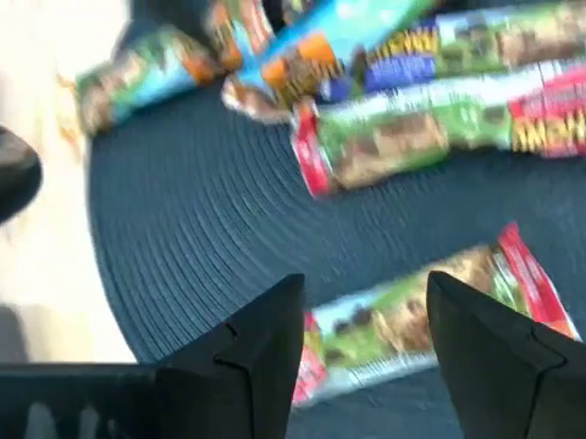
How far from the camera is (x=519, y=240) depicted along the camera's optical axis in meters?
0.149

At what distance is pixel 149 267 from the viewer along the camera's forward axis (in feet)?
0.711

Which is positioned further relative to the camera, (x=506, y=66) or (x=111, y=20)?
(x=111, y=20)

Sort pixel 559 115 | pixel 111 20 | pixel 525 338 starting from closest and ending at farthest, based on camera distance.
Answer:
pixel 525 338 → pixel 559 115 → pixel 111 20

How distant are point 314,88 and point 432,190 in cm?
7.4

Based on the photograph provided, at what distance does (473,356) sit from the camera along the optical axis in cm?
7.4

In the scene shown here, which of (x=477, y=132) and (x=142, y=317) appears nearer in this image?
(x=477, y=132)

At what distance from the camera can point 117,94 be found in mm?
239

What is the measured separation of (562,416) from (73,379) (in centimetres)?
5.8

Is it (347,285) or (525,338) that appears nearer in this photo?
(525,338)

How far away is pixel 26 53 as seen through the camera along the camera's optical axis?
312 mm

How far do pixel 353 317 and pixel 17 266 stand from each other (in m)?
0.217

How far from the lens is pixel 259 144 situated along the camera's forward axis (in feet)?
0.689

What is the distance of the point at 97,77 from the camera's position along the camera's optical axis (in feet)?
0.821

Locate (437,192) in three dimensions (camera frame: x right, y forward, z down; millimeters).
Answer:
(64, 168, -12)

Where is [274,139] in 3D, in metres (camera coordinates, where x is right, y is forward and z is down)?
(-0.009, 0.207, -0.041)

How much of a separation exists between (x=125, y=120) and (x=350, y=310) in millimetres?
184

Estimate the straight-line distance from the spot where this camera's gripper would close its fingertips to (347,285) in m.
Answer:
0.066

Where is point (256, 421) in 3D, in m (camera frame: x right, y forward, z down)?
(-0.006, 0.064, 0.033)

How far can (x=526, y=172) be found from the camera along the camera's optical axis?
0.156m

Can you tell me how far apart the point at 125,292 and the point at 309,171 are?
0.393ft

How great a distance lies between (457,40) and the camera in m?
0.166

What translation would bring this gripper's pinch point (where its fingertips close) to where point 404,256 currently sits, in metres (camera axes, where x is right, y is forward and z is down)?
(0.027, 0.059, -0.004)

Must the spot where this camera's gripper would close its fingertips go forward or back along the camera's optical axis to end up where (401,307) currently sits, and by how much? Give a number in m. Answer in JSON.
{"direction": "forward", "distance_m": 0.043}

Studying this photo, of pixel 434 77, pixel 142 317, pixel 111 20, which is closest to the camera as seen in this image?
pixel 434 77

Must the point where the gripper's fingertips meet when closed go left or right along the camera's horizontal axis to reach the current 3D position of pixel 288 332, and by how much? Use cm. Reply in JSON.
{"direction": "left", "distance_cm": 2.2}

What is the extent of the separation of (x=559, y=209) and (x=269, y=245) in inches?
5.01
